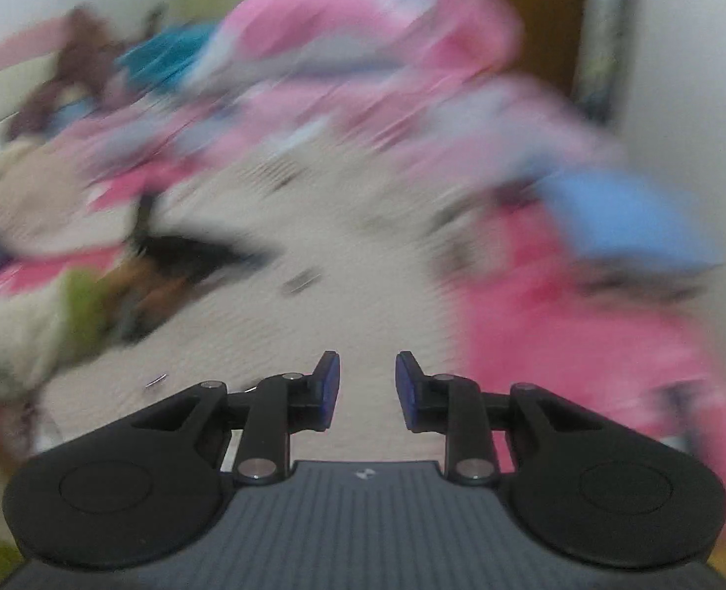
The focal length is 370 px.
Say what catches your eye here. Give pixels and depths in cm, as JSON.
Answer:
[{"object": "pale sweater", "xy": [359, 286], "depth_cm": 45.0}, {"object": "green sleeve", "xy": [81, 306], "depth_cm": 32.5}]

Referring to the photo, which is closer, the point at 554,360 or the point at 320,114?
the point at 554,360

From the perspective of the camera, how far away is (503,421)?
8.4 cm

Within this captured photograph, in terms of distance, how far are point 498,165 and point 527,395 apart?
0.59 metres

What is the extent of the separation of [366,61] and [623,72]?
1876mm

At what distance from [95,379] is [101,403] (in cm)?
3.9

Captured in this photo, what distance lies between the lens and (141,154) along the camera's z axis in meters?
0.75

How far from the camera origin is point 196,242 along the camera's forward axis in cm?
37.6

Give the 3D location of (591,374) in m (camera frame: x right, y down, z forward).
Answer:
(0.251, 0.090, 0.345)

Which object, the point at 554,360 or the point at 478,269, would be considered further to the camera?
the point at 478,269

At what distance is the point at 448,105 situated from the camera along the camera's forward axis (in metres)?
0.61

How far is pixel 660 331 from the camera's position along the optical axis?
387mm

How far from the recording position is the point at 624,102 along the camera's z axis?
1.47 metres

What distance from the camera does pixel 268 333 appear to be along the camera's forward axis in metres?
0.39

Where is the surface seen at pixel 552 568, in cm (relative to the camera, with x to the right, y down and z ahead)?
(2.6, 3.8, 3.5)

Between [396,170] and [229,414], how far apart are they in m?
0.57

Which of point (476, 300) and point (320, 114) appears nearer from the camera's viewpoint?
point (476, 300)

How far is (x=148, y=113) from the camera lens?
804 mm
